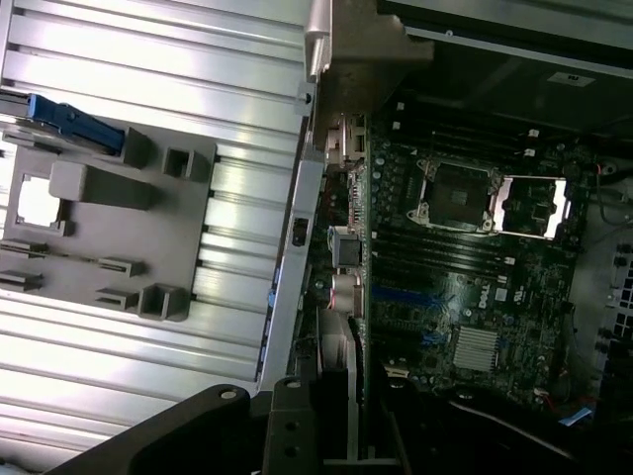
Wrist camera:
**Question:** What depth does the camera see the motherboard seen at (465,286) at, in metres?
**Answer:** Estimated at 0.422 m.

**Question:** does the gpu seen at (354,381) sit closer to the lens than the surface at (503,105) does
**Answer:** Yes

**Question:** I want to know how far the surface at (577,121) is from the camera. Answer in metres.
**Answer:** That's 0.385 m.

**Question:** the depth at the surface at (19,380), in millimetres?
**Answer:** Close to 448 mm.

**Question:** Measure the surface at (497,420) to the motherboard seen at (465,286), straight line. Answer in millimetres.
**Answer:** 353 mm or so.

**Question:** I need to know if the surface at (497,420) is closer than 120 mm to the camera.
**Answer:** Yes

